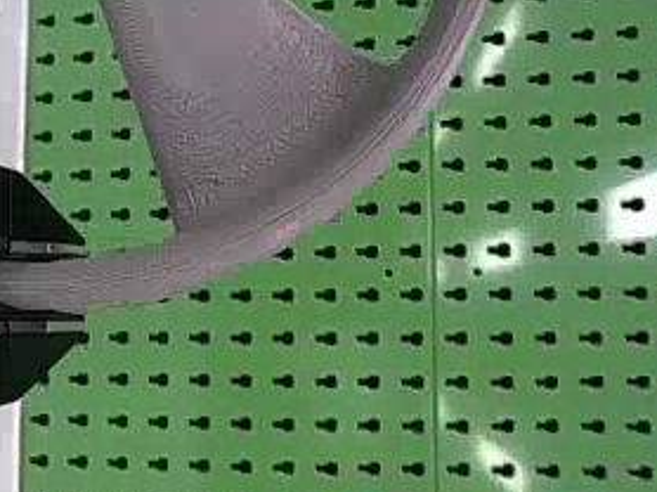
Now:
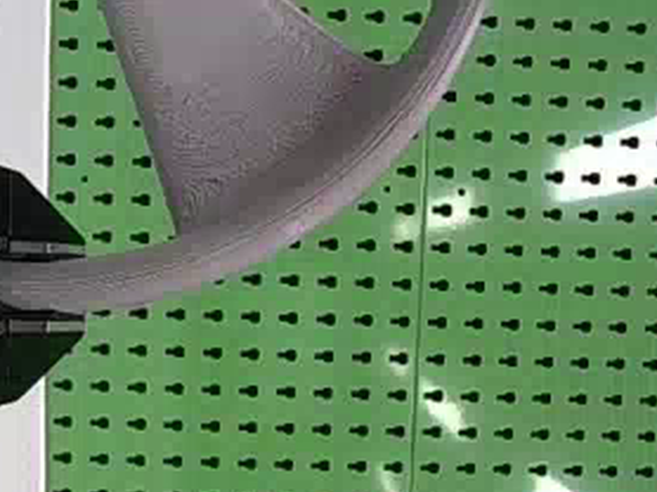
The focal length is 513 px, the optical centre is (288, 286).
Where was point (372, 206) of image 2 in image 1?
[372, 250]
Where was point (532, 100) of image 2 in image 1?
[555, 119]
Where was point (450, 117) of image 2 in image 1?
[457, 146]
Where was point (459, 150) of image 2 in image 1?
[470, 181]
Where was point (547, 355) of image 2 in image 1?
[591, 411]
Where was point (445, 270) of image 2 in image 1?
[463, 322]
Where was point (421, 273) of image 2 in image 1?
[435, 326]
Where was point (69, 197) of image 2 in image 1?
hidden
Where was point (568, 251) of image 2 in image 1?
[611, 292]
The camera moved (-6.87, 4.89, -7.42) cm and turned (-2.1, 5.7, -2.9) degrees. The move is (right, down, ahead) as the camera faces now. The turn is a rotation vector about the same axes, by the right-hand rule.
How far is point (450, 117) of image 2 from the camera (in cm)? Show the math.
Same point in image 1: (457, 146)
Lens distortion: small
Without the rotation = (457, 146) rotated by (2.1, -5.7, 2.9) degrees = (411, 137)
Disparity in x = 411 − 450 = -39 px
Pixels from centre = 411 − 288 = 123 px
Depth = (focal length × move right − pixels from centre × move ahead) ÷ disparity = (513 × (-6.87) − 123 × (-7.42)) ÷ (-39) = (-3524.31 − (-912.66)) ÷ (-39) = -2611.65 ÷ (-39) = 67.0 cm
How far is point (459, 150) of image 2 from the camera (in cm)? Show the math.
Same point in image 1: (470, 181)
Lens distortion: small
Without the rotation = (470, 181) rotated by (2.1, -5.7, 2.9) degrees = (421, 173)
Disparity in x = 421 − 459 = -38 px
Pixels from centre = 421 − 288 = 133 px
Depth = (focal length × move right − pixels from centre × move ahead) ÷ disparity = (513 × (-6.87) − 133 × (-7.42)) ÷ (-38) = (-3524.31 − (-986.86)) ÷ (-38) = -2537.45 ÷ (-38) = 66.8 cm
